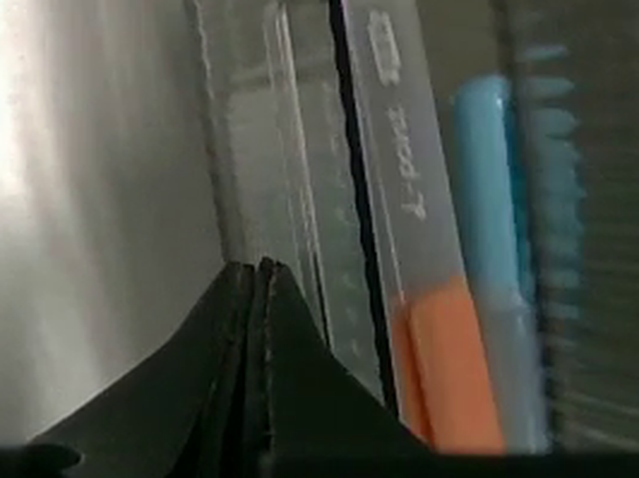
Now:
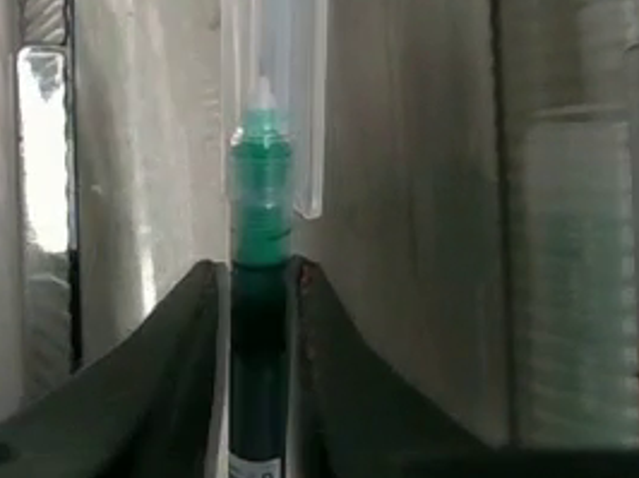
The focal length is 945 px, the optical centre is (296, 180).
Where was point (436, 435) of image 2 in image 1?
on the gripper
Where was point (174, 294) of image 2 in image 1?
on the gripper
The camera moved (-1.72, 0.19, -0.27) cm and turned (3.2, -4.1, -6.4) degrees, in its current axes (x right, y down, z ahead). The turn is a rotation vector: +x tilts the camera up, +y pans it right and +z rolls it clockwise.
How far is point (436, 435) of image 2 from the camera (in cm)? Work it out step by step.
Match in image 1: it moves with the camera, so can't triangulate
Estimated depth ≈ 8.1 cm
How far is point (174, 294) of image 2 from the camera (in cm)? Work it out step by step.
Match in image 1: it moves with the camera, so can't triangulate
Estimated depth ≈ 13.0 cm
